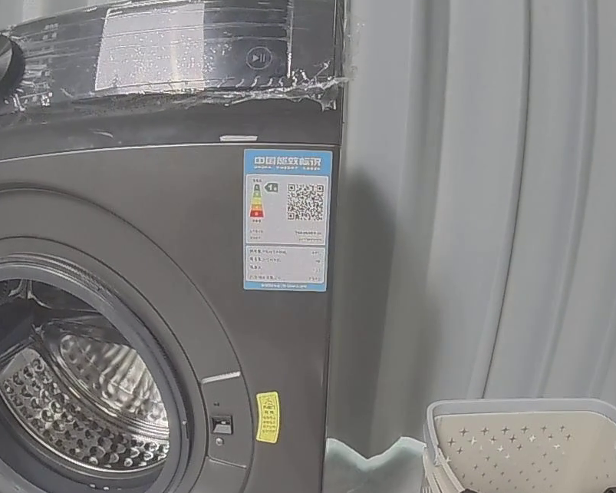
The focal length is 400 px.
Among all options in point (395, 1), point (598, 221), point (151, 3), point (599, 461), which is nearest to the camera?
point (151, 3)

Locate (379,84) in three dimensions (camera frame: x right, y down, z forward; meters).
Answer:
(0.149, -0.350, 0.832)

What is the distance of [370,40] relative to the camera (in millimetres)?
834

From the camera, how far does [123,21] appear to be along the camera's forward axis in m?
0.295

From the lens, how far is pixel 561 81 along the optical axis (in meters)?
0.814

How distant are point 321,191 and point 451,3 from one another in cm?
82.1

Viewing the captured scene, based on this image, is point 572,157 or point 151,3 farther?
point 572,157

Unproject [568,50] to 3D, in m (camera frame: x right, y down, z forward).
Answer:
(0.591, -0.478, 0.792)

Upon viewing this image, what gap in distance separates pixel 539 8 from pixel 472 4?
0.167m

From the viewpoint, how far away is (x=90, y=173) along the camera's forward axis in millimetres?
313

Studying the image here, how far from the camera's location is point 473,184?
87.1 cm

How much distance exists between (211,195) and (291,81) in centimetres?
10.5

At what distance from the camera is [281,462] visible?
351 millimetres

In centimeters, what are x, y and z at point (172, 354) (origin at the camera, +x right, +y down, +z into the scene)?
(-12.6, 9.7, 34.8)

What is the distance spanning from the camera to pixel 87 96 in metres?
0.294

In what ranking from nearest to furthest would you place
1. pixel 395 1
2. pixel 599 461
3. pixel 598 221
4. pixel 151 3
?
pixel 151 3, pixel 599 461, pixel 395 1, pixel 598 221

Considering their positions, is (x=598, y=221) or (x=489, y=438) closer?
(x=489, y=438)

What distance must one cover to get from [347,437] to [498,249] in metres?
0.608

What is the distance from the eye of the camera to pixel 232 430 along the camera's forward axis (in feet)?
1.161

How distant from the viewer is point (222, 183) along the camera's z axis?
1.020 ft

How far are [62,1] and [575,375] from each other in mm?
1603

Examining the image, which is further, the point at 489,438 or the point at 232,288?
the point at 489,438

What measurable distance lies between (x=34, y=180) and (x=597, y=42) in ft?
3.900
